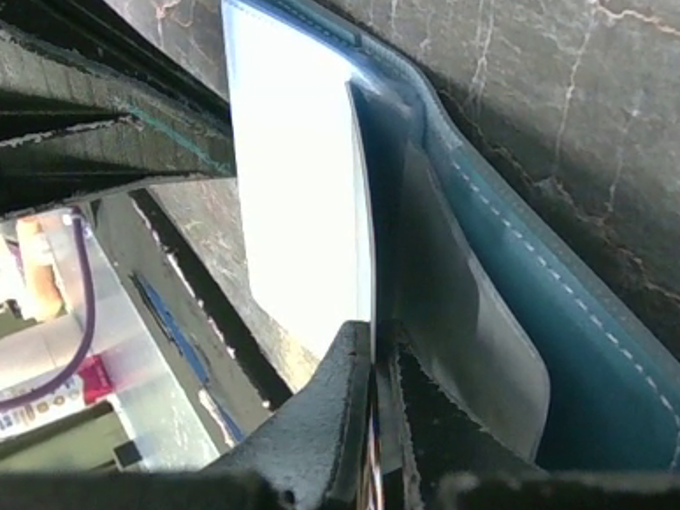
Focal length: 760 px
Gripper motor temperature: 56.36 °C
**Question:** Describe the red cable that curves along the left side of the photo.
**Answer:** The curved cable on the left is purple, not red.

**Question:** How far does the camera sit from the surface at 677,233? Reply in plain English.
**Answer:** The depth at the surface at 677,233 is 9.9 centimetres.

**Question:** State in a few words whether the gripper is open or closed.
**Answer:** Closed on a thin edge

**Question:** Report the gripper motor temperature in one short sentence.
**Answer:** The gripper motor temperature is 56.36 °C.

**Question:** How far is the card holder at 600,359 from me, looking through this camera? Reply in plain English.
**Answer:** The distance from the camera to the card holder at 600,359 is 11.4 centimetres.

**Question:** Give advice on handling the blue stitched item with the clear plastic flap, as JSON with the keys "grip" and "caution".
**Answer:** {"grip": "pinch a thin edge gently between the fingertips", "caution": "avoid creasing or tearing the clear plastic flap"}

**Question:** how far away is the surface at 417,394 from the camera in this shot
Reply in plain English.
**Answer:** The depth of the surface at 417,394 is 10.1 centimetres.

